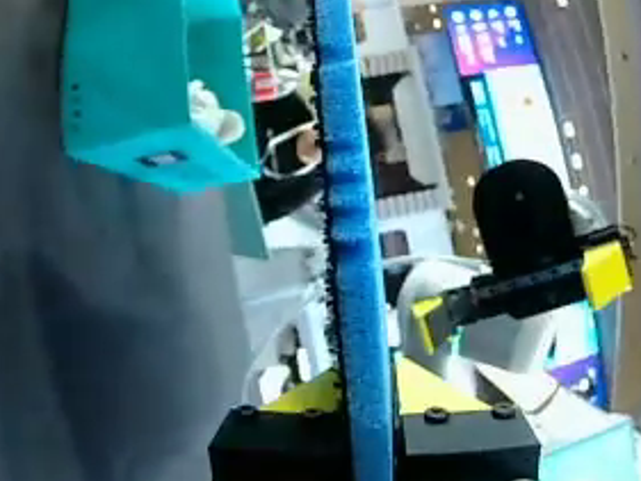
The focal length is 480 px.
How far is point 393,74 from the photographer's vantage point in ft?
20.15

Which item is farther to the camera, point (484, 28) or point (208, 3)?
point (484, 28)

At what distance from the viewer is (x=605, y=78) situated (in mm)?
4886

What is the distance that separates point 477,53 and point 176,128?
21.594 feet

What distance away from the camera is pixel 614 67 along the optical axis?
13.921 feet

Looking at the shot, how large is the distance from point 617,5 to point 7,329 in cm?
565.3

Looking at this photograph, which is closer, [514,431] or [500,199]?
[514,431]

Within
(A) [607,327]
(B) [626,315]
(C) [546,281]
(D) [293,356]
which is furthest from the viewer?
(A) [607,327]

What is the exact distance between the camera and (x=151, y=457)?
0.48 meters

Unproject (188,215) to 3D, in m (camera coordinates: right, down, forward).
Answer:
(-0.227, -0.038, 0.806)

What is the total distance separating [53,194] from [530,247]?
40.2 centimetres

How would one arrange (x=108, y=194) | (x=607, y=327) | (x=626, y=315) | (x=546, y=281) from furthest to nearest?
(x=607, y=327), (x=626, y=315), (x=108, y=194), (x=546, y=281)

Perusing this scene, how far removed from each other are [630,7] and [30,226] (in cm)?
565.5

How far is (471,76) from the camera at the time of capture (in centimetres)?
610.3

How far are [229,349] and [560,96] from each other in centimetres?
638.1

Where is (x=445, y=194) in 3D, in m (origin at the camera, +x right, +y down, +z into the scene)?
(1.706, -0.609, 6.413)

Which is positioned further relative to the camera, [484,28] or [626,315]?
[484,28]

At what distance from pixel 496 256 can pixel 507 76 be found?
662.3 centimetres

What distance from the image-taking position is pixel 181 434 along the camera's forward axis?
573 mm

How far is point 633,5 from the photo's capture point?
3.97m

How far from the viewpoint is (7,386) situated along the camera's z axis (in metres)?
0.28

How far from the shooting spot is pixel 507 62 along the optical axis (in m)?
6.04

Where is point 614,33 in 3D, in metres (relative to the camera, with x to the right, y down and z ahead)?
(3.143, -2.179, 4.136)
